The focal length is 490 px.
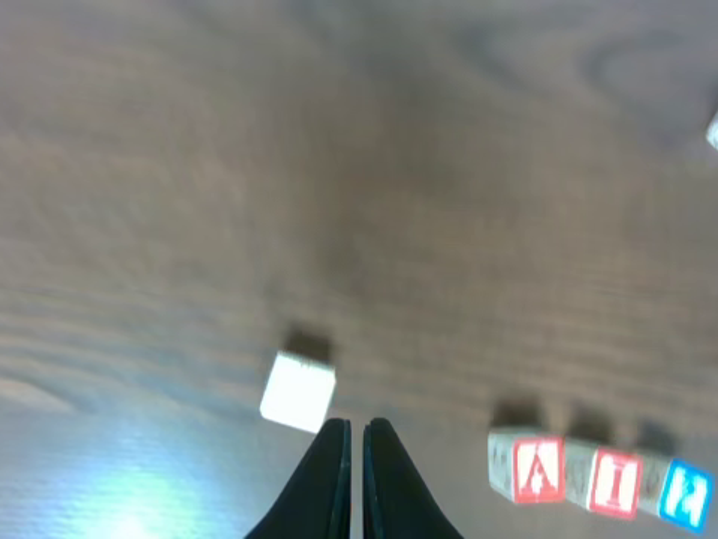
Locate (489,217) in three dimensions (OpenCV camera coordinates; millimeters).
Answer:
(81, -32, 303)

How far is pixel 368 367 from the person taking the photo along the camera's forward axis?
0.276 meters

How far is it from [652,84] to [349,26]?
0.217 metres

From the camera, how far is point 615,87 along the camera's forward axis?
1.094 feet

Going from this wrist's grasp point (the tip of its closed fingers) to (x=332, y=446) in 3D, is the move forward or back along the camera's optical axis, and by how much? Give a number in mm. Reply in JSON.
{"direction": "back", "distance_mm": 17}

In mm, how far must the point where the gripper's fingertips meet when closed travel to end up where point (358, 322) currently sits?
184

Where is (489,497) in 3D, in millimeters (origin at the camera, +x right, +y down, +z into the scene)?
(76, 132, 281)

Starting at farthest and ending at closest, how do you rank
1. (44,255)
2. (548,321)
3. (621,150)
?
(621,150)
(548,321)
(44,255)

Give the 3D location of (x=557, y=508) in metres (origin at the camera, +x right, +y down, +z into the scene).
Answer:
(0.118, 0.142, 0.288)

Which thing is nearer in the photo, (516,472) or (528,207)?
(516,472)

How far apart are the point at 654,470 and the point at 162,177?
32.7 centimetres

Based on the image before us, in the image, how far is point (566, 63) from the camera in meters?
0.328

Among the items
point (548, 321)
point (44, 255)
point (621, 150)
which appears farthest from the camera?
point (621, 150)

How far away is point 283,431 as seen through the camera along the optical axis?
0.263 m

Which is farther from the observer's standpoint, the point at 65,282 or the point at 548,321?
the point at 548,321

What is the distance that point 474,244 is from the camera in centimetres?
29.8

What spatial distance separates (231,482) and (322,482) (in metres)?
0.215

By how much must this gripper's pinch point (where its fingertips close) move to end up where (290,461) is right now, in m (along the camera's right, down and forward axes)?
(-0.035, 0.070, 0.167)

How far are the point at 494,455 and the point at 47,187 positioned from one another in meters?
0.286

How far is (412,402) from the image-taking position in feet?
0.915

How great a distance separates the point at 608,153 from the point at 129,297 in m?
0.311

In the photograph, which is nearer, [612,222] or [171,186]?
[171,186]

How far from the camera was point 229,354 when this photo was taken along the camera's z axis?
263 millimetres

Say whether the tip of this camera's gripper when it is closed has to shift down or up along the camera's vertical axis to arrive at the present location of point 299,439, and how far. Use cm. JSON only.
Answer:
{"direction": "down", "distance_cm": 5.9}

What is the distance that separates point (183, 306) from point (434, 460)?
0.165m

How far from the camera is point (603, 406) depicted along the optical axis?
0.301 m

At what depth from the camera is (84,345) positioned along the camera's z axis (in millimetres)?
249
